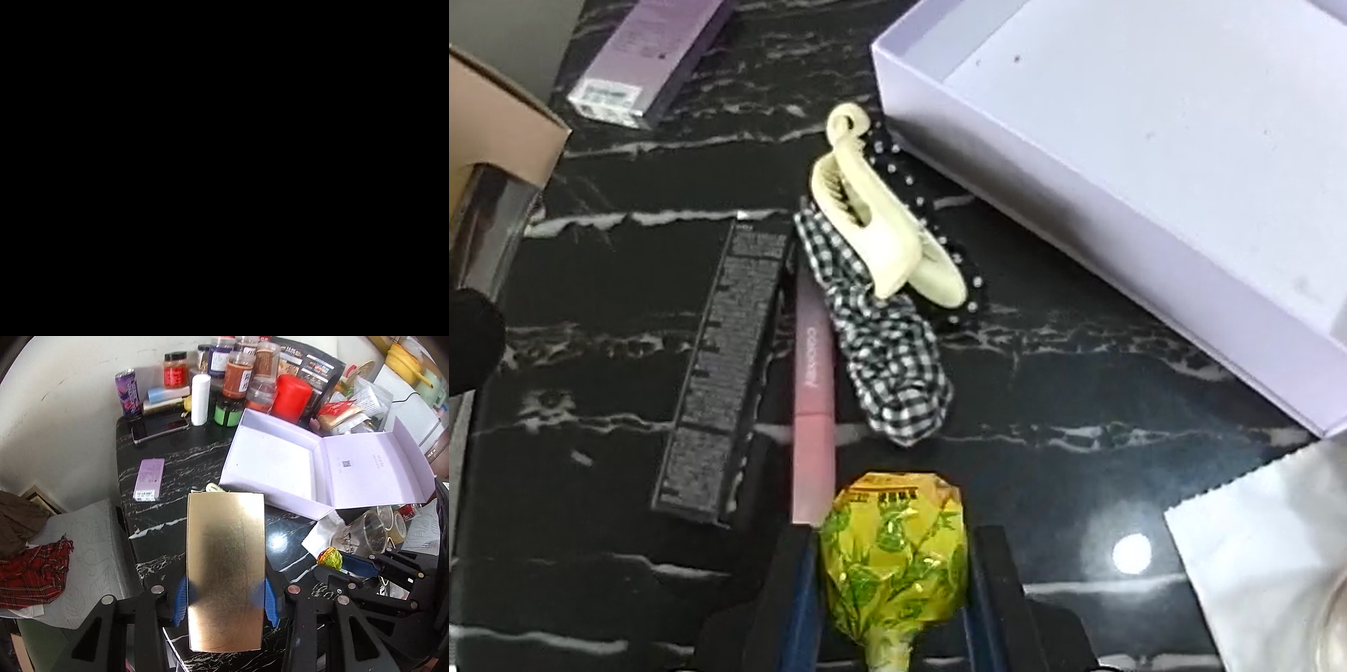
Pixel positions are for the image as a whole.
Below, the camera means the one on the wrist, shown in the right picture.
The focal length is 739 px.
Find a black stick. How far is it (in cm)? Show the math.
Location: (723, 360)
Endpoints: (690, 357), (765, 375)
Apparent size = √((765 - 690)² + (375 - 357)²) = 77 px
Real size ≈ 2.8 cm
Depth = focal length · real size / apparent size = 739 · 2.8 / 77 = 26.9 cm
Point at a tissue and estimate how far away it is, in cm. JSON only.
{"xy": [1282, 554], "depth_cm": 22.9}
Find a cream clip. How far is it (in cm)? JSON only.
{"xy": [879, 218], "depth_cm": 24.5}
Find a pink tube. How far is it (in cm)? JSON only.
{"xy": [811, 398], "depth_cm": 25.7}
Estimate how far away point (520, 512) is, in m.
0.267
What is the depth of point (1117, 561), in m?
0.238
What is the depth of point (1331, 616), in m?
0.212
